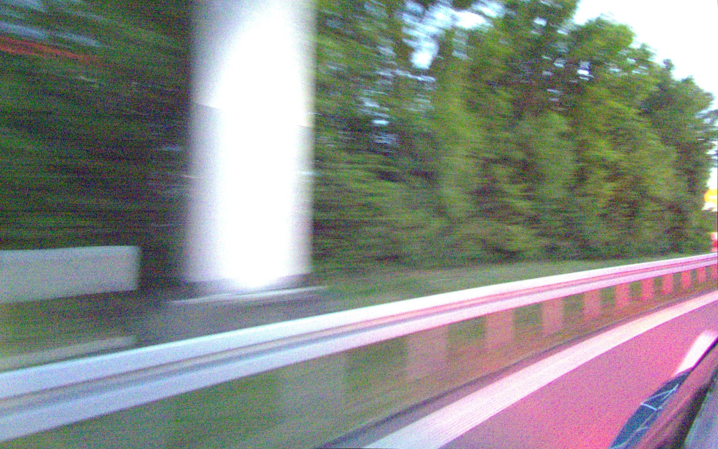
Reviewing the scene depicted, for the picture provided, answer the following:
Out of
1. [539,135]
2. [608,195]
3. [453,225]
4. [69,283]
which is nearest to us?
[69,283]

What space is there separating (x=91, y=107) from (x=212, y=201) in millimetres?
2802

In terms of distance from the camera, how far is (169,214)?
544 centimetres

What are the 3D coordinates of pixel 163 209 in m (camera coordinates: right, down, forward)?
(-2.79, -0.15, 5.43)

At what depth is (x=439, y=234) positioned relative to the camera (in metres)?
10.2

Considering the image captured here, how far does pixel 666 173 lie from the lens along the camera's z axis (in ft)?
63.0

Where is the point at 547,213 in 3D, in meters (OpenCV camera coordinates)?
(7.11, -0.23, 13.64)

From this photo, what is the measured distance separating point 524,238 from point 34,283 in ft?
38.6

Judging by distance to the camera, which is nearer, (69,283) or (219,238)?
(219,238)

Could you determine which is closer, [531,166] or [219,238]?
[219,238]

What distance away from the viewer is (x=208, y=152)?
4.16m

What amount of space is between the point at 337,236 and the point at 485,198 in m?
6.27

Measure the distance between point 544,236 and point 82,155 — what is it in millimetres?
14319

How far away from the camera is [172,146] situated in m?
5.32

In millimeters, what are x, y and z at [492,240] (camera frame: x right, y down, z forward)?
(4285, 586, 11478)

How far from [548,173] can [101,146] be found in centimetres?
1307

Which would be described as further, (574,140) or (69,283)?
(574,140)

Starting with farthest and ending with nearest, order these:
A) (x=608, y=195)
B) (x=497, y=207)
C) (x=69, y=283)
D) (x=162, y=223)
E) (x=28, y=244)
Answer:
(x=608, y=195), (x=497, y=207), (x=162, y=223), (x=69, y=283), (x=28, y=244)

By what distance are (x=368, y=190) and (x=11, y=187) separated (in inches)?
232

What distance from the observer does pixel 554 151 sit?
14.1m

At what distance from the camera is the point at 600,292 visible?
8.46 meters

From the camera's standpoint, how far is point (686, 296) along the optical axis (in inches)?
304

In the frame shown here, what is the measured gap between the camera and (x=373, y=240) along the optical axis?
807cm
